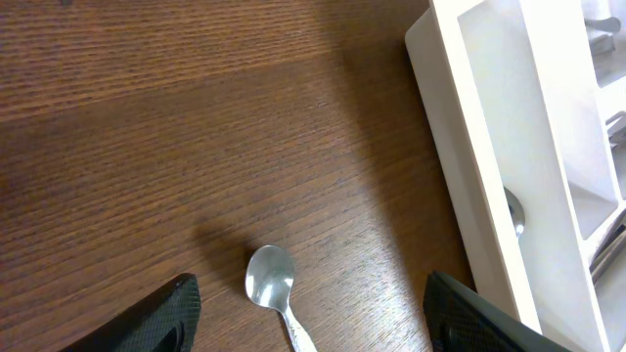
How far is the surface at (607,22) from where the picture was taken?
38.6 centimetres from the camera.

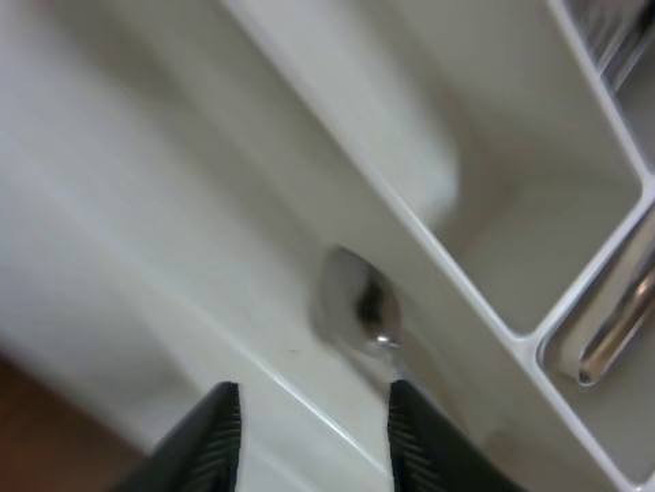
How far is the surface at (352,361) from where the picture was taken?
18.2 centimetres from the camera.

